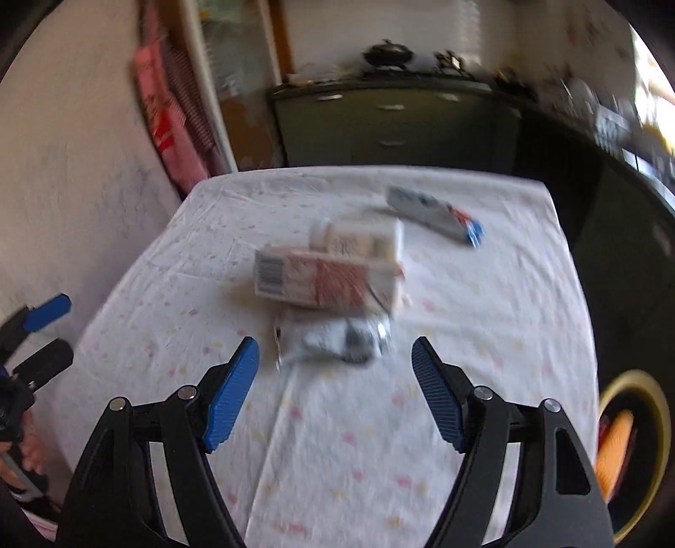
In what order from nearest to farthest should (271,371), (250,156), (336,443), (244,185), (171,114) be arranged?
(336,443), (271,371), (244,185), (171,114), (250,156)

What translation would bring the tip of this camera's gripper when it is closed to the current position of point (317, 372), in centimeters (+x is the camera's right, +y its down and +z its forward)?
(-1.4, 3.6, 5.8)

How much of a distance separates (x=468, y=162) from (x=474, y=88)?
1.515ft

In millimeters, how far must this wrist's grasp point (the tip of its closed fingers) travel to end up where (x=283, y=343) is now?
69

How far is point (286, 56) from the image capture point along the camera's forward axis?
51.39 inches

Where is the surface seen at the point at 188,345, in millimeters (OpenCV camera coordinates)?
(-140, 68, 215)

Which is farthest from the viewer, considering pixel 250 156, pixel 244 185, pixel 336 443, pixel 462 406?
pixel 250 156

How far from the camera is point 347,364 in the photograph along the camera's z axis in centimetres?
18.7

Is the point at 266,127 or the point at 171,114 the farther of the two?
the point at 266,127

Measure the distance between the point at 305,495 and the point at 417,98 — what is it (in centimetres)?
153.4

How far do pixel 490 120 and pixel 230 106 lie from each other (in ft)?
4.397

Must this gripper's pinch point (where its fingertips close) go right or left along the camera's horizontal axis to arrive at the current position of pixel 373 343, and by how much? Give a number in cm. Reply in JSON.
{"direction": "right", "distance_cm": 2.5}

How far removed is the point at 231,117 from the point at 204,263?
94.7cm

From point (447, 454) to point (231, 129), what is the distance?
120.3 cm

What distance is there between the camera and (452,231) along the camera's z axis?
0.264m

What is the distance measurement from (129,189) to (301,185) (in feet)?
2.777

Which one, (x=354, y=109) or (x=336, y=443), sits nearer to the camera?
(x=336, y=443)

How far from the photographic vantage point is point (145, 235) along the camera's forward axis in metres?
0.849

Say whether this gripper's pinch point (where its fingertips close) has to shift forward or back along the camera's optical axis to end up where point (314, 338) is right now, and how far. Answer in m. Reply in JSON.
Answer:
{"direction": "forward", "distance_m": 0.045}

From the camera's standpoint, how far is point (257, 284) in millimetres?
202

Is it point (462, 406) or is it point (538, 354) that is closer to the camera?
point (462, 406)

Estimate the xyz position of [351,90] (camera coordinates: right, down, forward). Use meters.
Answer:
(0.092, -0.991, 1.129)

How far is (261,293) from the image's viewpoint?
0.661ft

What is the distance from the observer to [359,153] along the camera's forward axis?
1390mm

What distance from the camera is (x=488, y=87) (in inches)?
39.15

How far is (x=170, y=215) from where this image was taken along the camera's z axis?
0.966m

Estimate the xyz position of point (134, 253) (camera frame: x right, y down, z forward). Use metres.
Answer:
(-0.795, -0.089, 0.803)
